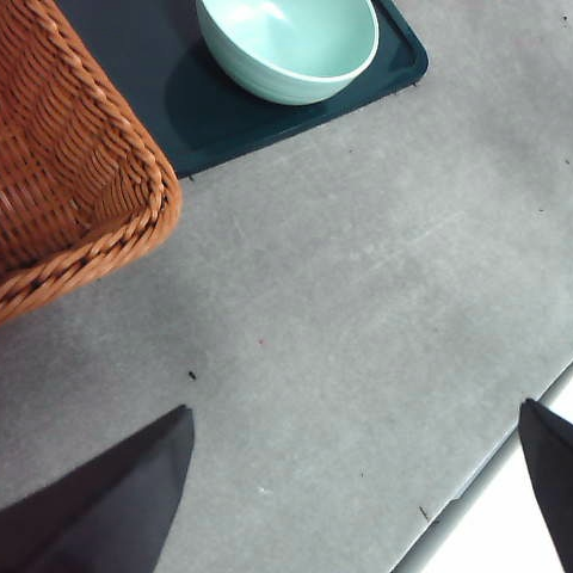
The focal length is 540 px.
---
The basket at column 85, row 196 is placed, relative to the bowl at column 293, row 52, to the left in this shot.
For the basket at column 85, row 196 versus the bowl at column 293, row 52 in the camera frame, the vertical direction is down.
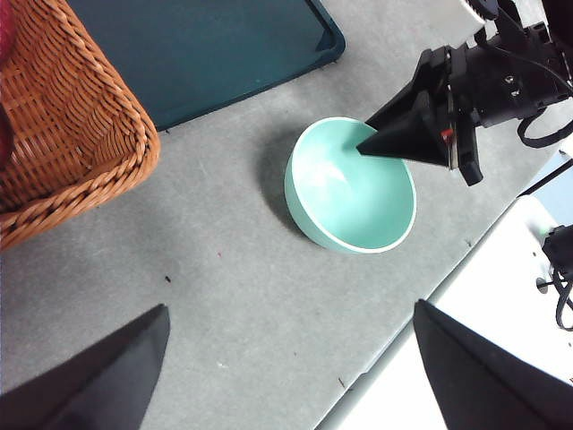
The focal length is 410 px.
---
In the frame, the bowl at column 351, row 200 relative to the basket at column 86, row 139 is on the right.
